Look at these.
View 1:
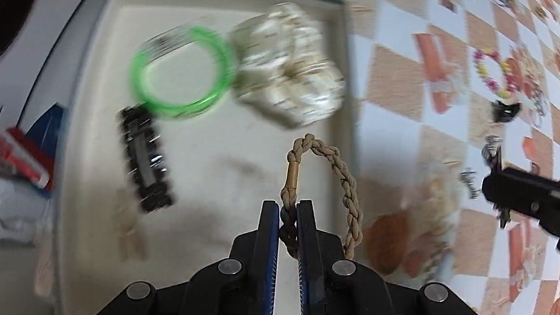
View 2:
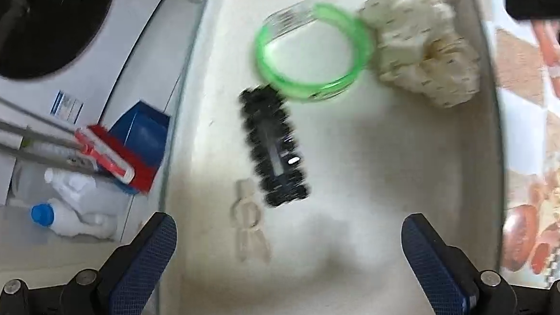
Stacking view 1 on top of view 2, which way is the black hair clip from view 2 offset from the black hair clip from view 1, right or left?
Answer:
Right
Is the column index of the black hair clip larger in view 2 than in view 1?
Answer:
Yes
